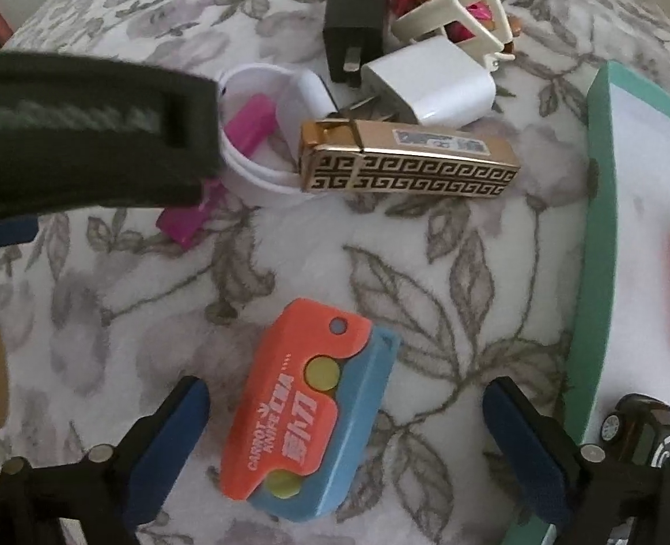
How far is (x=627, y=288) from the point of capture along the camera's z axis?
0.358ft

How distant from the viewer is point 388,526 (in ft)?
0.327

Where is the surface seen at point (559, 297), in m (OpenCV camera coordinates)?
(0.086, 0.009, 0.116)

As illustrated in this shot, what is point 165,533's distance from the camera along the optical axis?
104mm

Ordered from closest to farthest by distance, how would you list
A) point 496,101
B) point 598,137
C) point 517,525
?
1. point 517,525
2. point 598,137
3. point 496,101

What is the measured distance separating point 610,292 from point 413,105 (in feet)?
0.306

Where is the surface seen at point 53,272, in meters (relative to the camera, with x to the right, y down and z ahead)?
(-0.150, -0.001, 0.145)

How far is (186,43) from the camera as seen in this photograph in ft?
0.607

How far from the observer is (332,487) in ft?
0.303

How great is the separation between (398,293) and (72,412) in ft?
0.515

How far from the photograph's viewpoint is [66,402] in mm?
124

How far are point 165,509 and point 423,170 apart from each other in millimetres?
162

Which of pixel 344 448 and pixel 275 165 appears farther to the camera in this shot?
pixel 275 165

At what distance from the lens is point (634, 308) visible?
0.349 ft

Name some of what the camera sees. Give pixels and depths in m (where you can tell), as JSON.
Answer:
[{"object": "teal-rimmed white tray", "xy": [595, 241], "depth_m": 0.106}, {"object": "gold patterned lighter", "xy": [411, 166], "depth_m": 0.108}, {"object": "black charger", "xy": [356, 22], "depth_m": 0.121}, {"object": "white charger", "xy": [428, 88], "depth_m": 0.119}, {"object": "black toy car", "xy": [644, 428]}, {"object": "white band", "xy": [252, 172]}]

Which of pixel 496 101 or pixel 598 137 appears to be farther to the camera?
pixel 496 101

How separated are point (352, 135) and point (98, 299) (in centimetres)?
13.1

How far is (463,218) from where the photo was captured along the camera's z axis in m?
0.129
